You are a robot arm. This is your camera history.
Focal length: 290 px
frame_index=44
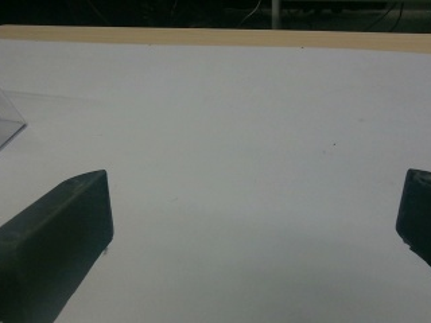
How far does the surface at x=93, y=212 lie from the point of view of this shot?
Approximately 79 mm

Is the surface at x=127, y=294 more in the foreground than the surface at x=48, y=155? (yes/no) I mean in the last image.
Yes

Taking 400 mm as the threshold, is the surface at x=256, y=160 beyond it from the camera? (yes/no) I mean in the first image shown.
No

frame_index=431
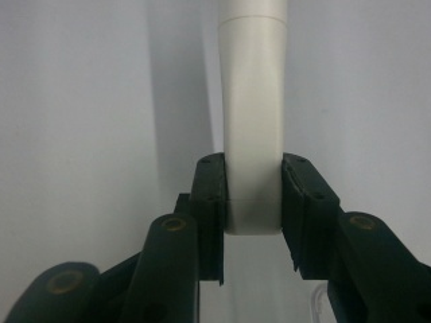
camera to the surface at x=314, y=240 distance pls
Approximately 76 mm

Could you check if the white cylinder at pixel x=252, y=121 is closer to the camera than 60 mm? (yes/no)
No

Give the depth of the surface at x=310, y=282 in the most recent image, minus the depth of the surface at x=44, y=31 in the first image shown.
-391 mm

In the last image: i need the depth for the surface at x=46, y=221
Approximately 119 mm

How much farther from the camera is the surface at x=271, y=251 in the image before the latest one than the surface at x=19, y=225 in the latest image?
62 mm

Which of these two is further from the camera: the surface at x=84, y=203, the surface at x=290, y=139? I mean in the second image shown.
The surface at x=290, y=139

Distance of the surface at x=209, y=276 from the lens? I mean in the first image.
Approximately 174 mm

